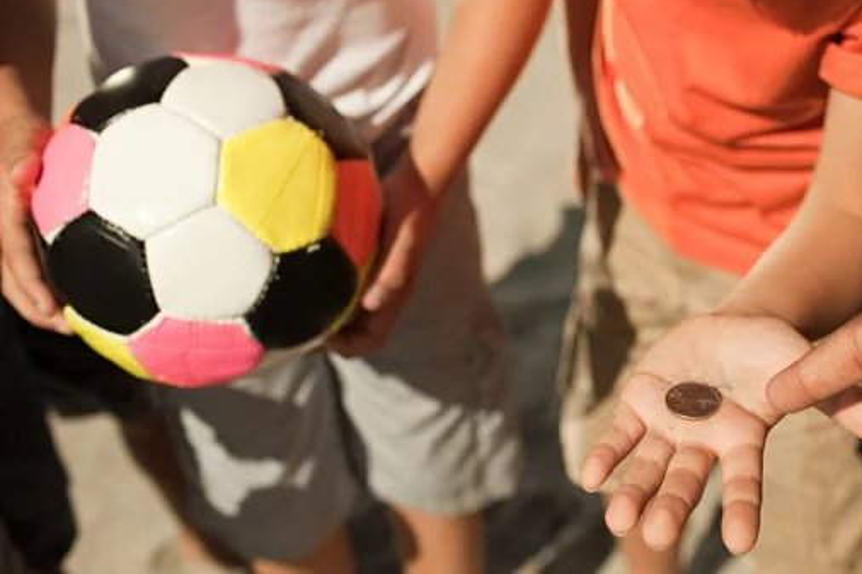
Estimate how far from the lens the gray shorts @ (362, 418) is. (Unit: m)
1.127 meters from the camera.
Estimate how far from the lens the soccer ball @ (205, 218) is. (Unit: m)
0.888 meters from the camera.
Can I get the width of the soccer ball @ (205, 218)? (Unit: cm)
Around 15.9 centimeters across.
